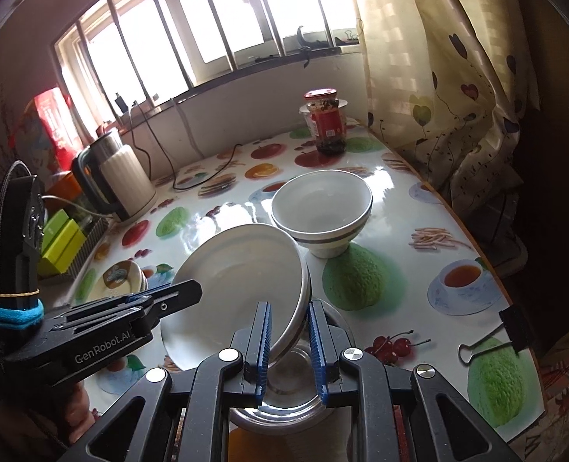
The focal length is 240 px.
the point at column 239, row 144 camera range ... 67.4 centimeters.
camera depth of the point at column 378, row 144 ... 47.0 centimeters.
depth at the point at column 344, row 210 ... 27.0 centimeters.
which nearer the point at column 188, row 418 vs the point at column 248, row 60 ... The point at column 188, row 418.
closer one (the point at column 88, row 260, the point at column 342, row 255) ... The point at column 342, row 255.
